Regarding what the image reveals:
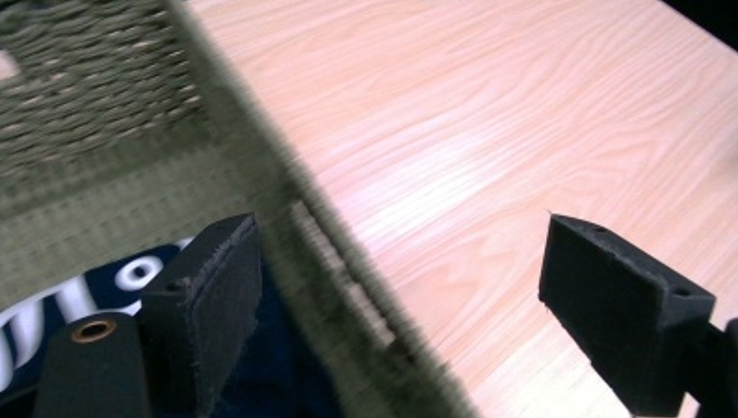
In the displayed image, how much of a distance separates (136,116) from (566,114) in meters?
0.36

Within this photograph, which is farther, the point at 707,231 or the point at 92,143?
the point at 707,231

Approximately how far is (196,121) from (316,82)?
0.11m

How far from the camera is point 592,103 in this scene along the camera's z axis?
15.36 inches

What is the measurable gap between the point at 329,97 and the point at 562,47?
10.29 inches

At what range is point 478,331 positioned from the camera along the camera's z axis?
0.26 metres

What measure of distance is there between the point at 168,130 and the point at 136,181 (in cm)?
4.7

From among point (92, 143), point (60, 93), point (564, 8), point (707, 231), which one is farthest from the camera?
point (564, 8)

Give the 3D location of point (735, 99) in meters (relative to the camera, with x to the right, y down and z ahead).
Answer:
(0.383, -0.115, 0.423)

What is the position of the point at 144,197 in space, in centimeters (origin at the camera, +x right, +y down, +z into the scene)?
(-15.4, -0.8, 27.4)

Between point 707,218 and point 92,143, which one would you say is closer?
point 92,143

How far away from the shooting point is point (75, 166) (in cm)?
27.8

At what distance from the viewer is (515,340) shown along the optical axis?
0.868 ft

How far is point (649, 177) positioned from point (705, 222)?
5.5 centimetres

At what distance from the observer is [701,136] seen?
38.9 cm

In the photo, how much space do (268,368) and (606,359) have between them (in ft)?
0.64

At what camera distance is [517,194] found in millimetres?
323

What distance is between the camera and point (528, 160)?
342 millimetres

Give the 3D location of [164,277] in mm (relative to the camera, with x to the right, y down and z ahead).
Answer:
(-35, 12, 68)

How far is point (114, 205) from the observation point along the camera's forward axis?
26.9 centimetres

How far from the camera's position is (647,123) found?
38.7cm

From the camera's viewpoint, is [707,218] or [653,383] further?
[707,218]

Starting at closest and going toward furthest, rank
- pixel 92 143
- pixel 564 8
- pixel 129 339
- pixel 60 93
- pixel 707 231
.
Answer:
pixel 129 339, pixel 60 93, pixel 92 143, pixel 707 231, pixel 564 8
